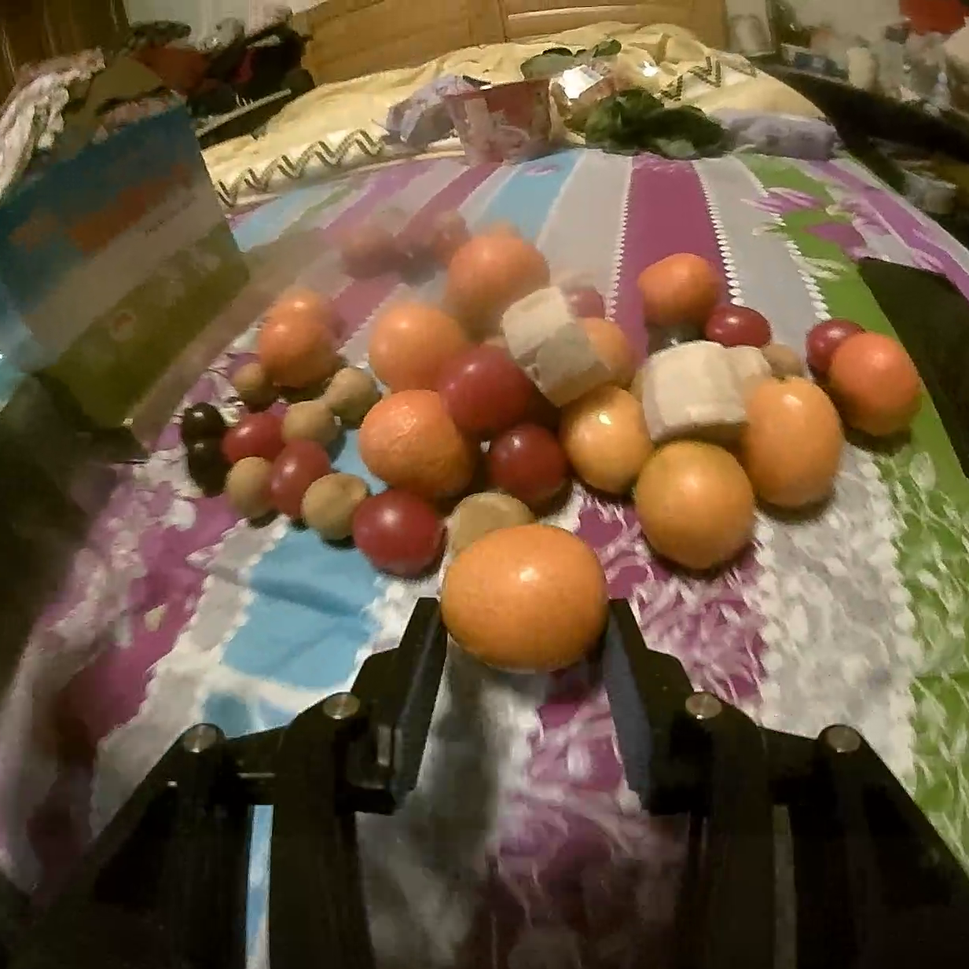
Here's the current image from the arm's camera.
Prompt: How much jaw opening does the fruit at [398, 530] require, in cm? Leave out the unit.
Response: 3.2

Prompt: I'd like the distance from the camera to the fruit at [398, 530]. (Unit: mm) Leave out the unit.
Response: 150

